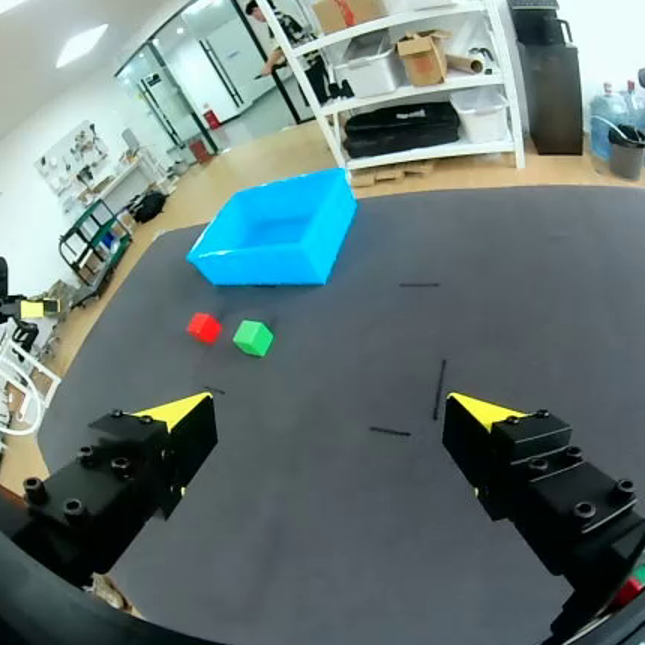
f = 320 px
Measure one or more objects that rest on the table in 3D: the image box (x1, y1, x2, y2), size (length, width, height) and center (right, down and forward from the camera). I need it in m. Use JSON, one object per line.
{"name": "green cube", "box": [234, 320, 273, 357], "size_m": [0.037, 0.033, 0.028], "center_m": [-0.079, 0.024, 0.373]}

